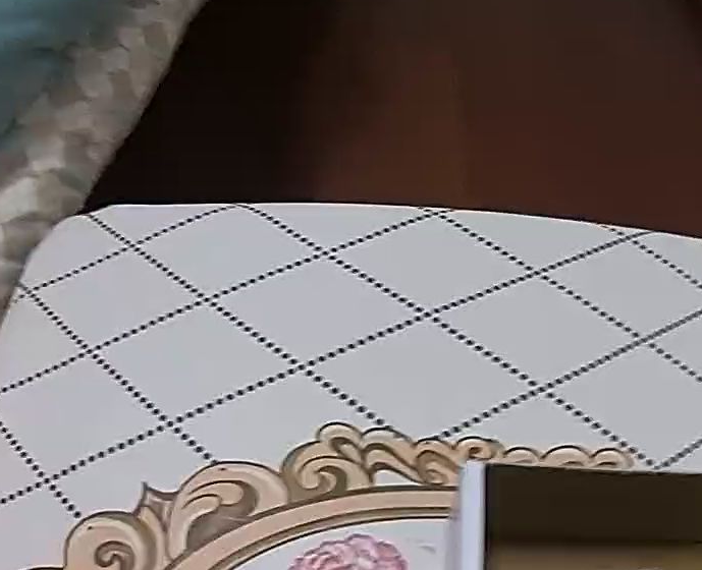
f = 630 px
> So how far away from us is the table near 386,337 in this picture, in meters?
About 0.28 meters
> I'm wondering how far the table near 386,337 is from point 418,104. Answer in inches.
About 37 inches
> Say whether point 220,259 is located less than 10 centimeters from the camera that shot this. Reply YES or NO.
NO
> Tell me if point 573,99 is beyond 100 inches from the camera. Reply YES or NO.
NO
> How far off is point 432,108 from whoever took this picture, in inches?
About 45 inches
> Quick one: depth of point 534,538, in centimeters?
About 21 centimeters
